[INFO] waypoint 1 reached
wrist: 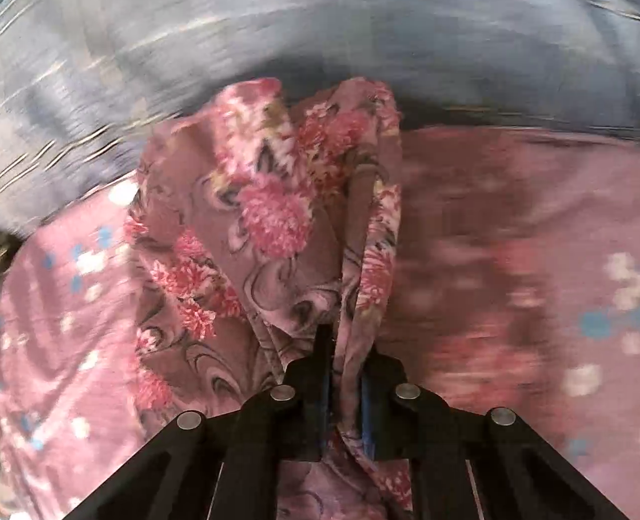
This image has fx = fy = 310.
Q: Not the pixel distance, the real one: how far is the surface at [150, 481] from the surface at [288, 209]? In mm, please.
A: 102 millimeters
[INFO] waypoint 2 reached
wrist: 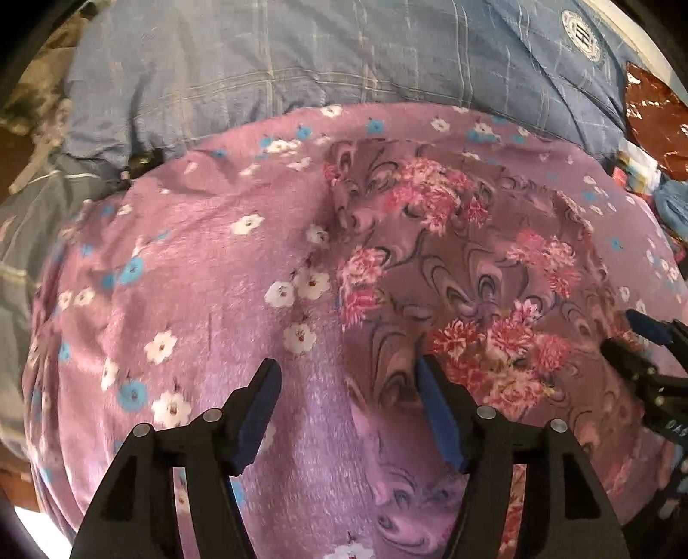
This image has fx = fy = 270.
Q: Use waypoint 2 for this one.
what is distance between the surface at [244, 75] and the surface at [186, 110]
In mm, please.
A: 125 millimeters
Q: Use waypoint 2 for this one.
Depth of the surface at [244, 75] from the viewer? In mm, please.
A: 298 millimeters
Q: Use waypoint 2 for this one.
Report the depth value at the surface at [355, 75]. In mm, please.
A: 299 millimeters
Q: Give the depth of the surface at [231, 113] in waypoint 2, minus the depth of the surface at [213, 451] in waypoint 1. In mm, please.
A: 274 millimeters
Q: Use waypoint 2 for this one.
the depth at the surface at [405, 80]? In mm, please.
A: 297 millimeters
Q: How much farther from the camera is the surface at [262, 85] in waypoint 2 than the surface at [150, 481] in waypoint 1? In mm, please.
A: 262 millimeters
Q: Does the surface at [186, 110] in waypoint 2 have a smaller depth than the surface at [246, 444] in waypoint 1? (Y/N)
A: N
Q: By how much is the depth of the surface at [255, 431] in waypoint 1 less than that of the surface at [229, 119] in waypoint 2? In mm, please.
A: 278 millimeters
